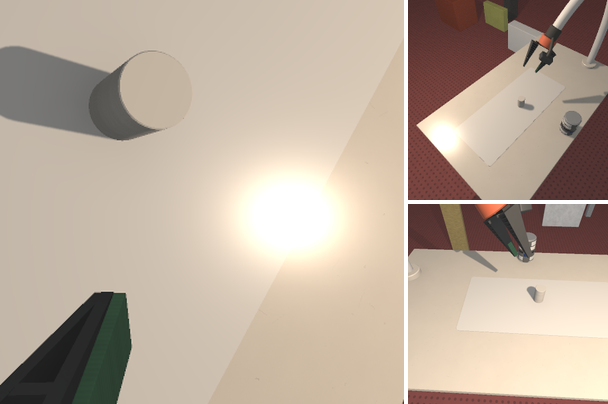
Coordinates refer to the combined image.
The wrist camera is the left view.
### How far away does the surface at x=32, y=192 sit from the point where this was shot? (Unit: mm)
265 millimeters

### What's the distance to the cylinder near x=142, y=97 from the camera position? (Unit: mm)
227 millimeters

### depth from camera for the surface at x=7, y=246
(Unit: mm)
260 millimeters

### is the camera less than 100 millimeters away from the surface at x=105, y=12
no

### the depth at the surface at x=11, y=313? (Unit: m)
0.262 meters

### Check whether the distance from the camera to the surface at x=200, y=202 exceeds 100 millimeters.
yes

